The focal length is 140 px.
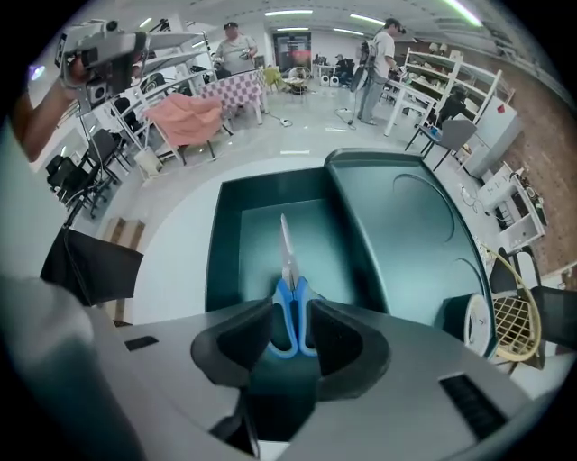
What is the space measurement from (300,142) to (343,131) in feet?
2.464

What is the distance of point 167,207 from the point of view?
1.204 metres

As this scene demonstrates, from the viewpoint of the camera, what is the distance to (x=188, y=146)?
170.2 cm

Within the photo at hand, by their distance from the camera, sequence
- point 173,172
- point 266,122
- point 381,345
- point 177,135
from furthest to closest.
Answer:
point 266,122 > point 173,172 > point 177,135 > point 381,345

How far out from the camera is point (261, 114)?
207.9 cm

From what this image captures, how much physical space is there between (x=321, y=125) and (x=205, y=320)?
246.1 cm

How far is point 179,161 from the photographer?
157.4cm

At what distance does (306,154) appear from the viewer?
1.399 m

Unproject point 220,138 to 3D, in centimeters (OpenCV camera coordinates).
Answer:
(-108.7, -150.1, 174.0)

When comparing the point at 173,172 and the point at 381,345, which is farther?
the point at 173,172

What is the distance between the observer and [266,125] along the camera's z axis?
1824 mm

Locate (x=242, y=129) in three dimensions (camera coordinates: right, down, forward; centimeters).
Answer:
(-77.9, -170.7, 183.1)

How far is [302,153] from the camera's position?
1411 mm

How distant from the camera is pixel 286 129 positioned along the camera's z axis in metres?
1.719

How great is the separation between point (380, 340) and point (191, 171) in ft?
6.792

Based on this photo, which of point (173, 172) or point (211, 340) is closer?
point (211, 340)

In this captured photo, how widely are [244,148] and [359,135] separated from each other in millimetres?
1620
